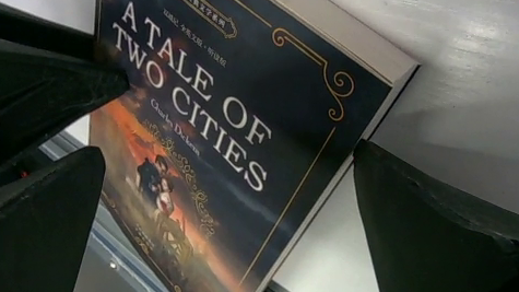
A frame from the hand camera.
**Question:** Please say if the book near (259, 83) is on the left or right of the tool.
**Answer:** right

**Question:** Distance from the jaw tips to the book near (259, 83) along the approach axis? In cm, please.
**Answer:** 2.0cm

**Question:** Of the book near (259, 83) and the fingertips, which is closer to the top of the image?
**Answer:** the book near (259, 83)

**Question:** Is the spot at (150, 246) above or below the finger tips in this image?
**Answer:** below

